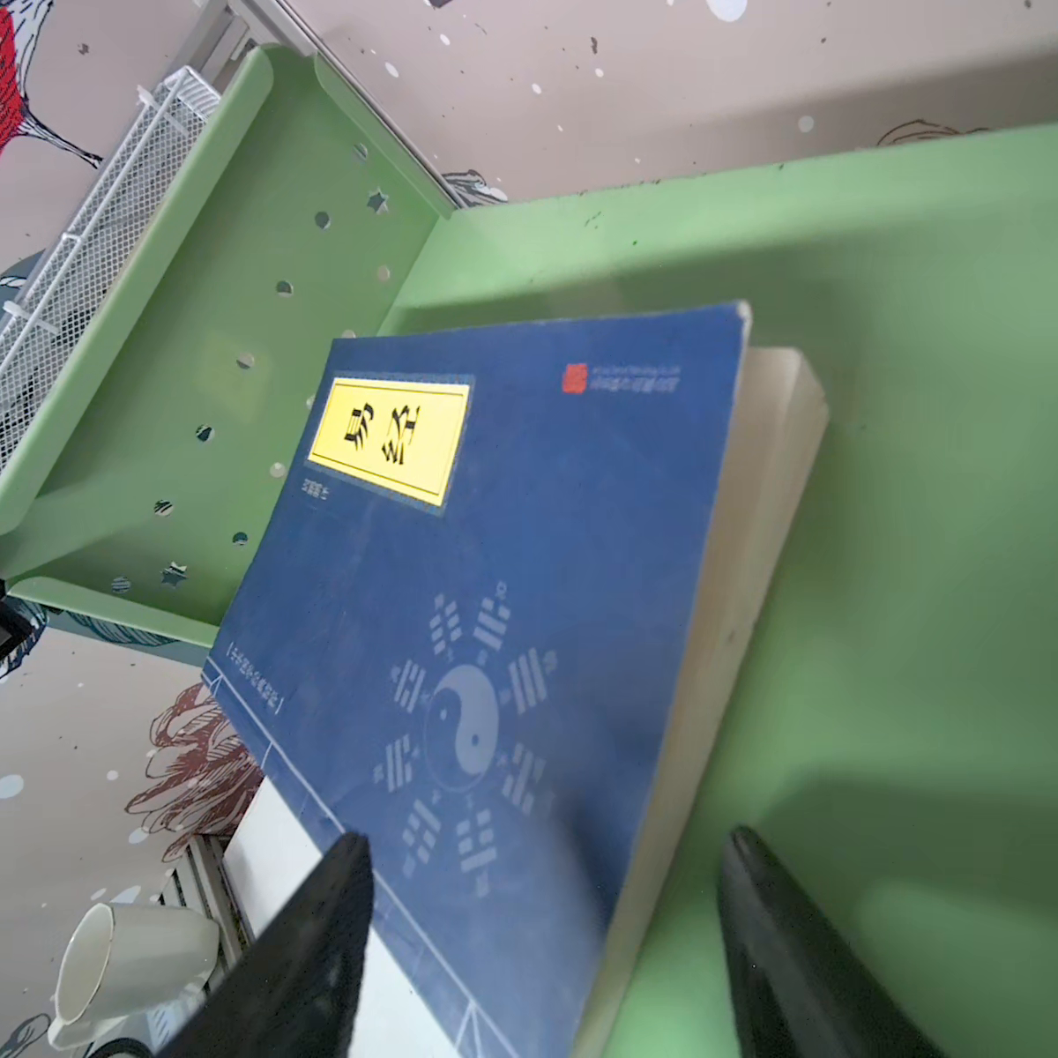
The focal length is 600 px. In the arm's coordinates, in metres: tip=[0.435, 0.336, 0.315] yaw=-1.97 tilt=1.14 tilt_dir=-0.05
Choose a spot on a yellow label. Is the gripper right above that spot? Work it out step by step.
Yellow label: at (388, 435)
Where the gripper would land: (565, 861)
Gap right in the image ≈ -0.053 m
Gap up in the image ≈ 0.105 m
Image right, in the arm's axes = (cos(yaw), sin(yaw)) = (cos(-1.97), sin(-1.97)) = (-0.389, -0.921)
Image up, in the arm's axes = (-sin(yaw), cos(yaw)) = (0.921, -0.389)
Move = gap right · image right + gap up · image up = -0.053 · (-0.389, -0.921) + 0.105 · (0.921, -0.389) = (0.117, 0.008) m
New position = tip + move = (0.435, 0.336) + (0.117, 0.008) = (0.552, 0.344) m
Distance to move = √(0.117² + 0.008²) = 0.117 m
Lined up (within 0.02 m)? 0.117 ≥ 0.02, so no
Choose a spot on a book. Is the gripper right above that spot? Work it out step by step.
Book: at (482, 641)
Where the gripper would land: (565, 861)
Gap right in the image ≈ -0.017 m
Gap up in the image ≈ 0.038 m
Image right, in the arm's axes = (cos(yaw), sin(yaw)) = (cos(-1.97), sin(-1.97)) = (-0.389, -0.921)
Image up, in the arm's axes = (-sin(yaw), cos(yaw)) = (0.921, -0.389)
Move = gap right · image right + gap up · image up = -0.017 · (-0.389, -0.921) + 0.038 · (0.921, -0.389) = (0.042, 0.001) m
New position = tip + move = (0.435, 0.336) + (0.042, 0.001) = (0.477, 0.337) m
Distance to move = √(0.042² + 0.001²) = 0.042 m
Lined up (within 0.02 m)? 0.042 ≥ 0.02, so no
